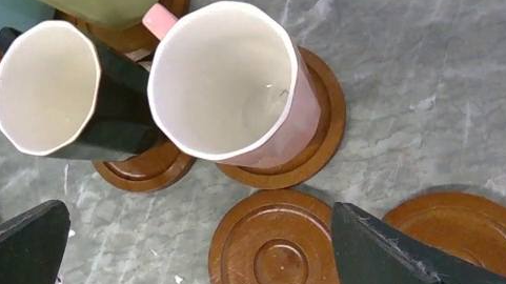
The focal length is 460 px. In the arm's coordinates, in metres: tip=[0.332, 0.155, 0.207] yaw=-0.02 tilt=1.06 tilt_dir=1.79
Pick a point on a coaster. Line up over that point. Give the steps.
Coaster: pixel (271, 260)
Where the gripper would land: (316, 215)
Offset right in the picture: about -0.033 m
Offset up in the picture: about -0.032 m
Picture right, in the arm's axes = (cos(yaw), sin(yaw)) = (cos(-0.02), sin(-0.02)) = (1.000, -0.020)
Picture up, in the arm's axes = (-sin(yaw), cos(yaw)) = (0.020, 1.000)
Move = offset right * picture right + offset up * picture up = -0.033 * (1.000, -0.020) + (-0.032) * (0.020, 1.000) = (-0.034, -0.031) m
Target = tip + move = (0.332, 0.155) + (-0.034, -0.031) = (0.298, 0.124) m
Distance to move = sqrt((-0.034)^2 + (-0.031)^2) = 0.046 m
Lined up to begin with (within 0.02 m)? 0.046 >= 0.02, so no
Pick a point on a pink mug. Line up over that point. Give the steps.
Pink mug: pixel (235, 105)
Where the gripper would land: (316, 215)
Offset right in the picture: about -0.051 m
Offset up in the picture: about 0.078 m
Picture right, in the arm's axes = (cos(yaw), sin(yaw)) = (cos(-0.02), sin(-0.02)) = (1.000, -0.020)
Picture up, in the arm's axes = (-sin(yaw), cos(yaw)) = (0.020, 1.000)
Move = offset right * picture right + offset up * picture up = -0.051 * (1.000, -0.020) + 0.078 * (0.020, 1.000) = (-0.049, 0.079) m
Target = tip + move = (0.332, 0.155) + (-0.049, 0.079) = (0.283, 0.234) m
Distance to move = sqrt((-0.049)^2 + 0.079^2) = 0.093 m
Lined up to begin with (within 0.02 m)? 0.093 >= 0.02, so no
